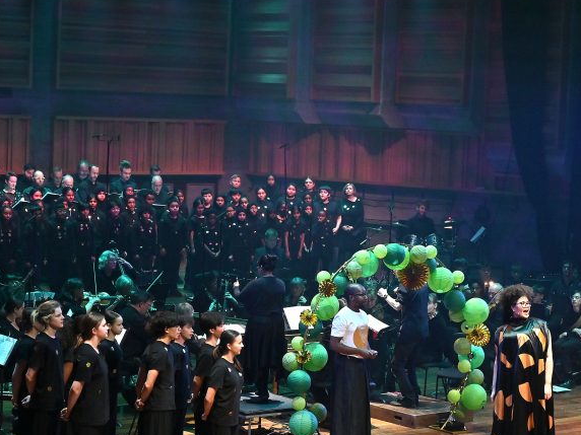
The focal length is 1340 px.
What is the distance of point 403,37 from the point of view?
22.0 metres

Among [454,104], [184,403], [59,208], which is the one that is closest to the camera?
[184,403]

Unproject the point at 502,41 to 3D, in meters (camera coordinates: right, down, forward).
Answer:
(3.27, -2.73, 20.61)

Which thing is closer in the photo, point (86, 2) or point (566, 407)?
point (566, 407)

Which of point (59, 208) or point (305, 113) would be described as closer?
point (59, 208)

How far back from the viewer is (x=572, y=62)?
65.7 ft

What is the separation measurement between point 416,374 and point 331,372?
353 cm

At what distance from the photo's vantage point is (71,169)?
75.3 feet

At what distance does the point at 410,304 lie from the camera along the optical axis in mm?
13010

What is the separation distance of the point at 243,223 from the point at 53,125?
5102 millimetres

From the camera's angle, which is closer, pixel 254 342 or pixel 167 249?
pixel 254 342

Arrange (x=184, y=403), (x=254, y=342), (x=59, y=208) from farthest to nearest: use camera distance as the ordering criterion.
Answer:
(x=59, y=208)
(x=254, y=342)
(x=184, y=403)

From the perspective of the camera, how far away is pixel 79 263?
17716mm

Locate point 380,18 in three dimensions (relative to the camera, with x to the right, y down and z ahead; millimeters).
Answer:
(1494, -3309, 22201)

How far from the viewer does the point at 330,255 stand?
1954 cm

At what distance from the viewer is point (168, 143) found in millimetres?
23852

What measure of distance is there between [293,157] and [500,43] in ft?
15.8

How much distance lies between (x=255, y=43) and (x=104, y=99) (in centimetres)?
291

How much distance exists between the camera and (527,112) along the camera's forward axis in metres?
20.2

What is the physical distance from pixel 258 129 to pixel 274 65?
143cm

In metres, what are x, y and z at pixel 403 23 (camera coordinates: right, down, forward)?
(1.87, -3.20, 22.01)

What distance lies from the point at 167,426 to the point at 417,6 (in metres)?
13.1

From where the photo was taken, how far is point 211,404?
9858mm
